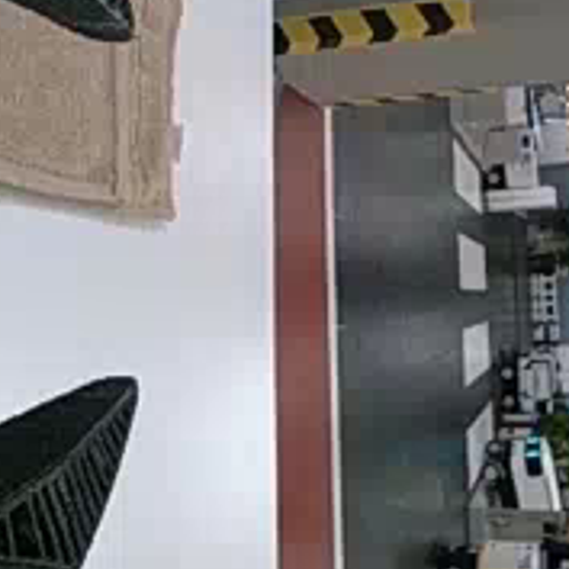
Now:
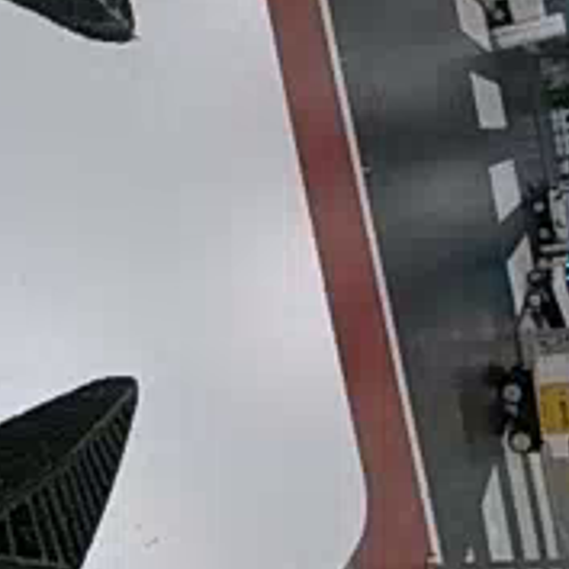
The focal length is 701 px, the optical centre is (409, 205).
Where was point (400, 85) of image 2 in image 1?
[388, 241]
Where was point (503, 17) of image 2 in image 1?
[497, 181]
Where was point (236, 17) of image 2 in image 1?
[241, 295]
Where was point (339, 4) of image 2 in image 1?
[342, 160]
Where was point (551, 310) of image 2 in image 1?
[506, 487]
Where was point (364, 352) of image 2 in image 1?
[305, 520]
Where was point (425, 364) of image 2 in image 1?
[366, 538]
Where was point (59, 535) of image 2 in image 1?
on the gripper
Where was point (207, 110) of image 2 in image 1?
[195, 404]
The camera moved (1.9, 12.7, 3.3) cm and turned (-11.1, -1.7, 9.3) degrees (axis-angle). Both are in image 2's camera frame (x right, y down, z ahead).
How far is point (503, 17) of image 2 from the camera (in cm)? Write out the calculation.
In image 1: (497, 181)
Lens distortion: small
With the camera's turn undone = (497, 181) rotated by (11.1, 1.7, -9.3) degrees = (504, 26)
Disparity in y = 26 − 17 = 9 px, too small to triangulate
Estimated depth ≈ 928.9 cm
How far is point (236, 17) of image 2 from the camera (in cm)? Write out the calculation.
In image 1: (241, 295)
Lens distortion: small
With the camera's turn undone = (241, 295) rotated by (11.1, 1.7, -9.3) degrees = (270, 183)
Disparity in y = 183 − 17 = 166 px
Pixels from centre = 183 − 205 = -22 px
Depth = (focal length × move down − pixels from centre × move ahead) ÷ disparity = (701 × 12.7 − (-22) × 3.3) ÷ 166 = (8902.7 − (-72.6)) ÷ 166 = 8975.3 ÷ 166 = 54.1 cm
